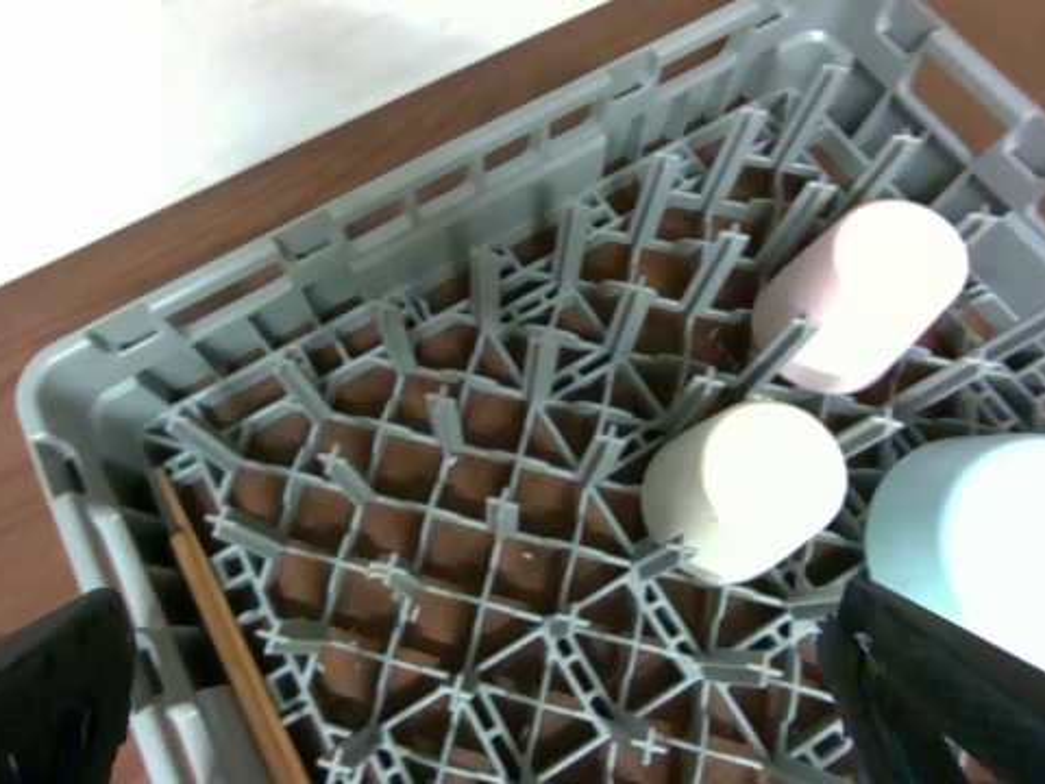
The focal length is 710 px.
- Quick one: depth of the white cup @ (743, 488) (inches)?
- 10.9 in
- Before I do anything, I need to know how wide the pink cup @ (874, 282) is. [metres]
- 0.065 m
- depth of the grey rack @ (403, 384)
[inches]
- 15.7 in
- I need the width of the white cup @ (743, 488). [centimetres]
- 6.1 cm
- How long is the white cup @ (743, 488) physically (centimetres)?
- 8.5 cm
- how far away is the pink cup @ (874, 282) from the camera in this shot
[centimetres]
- 30.7 cm
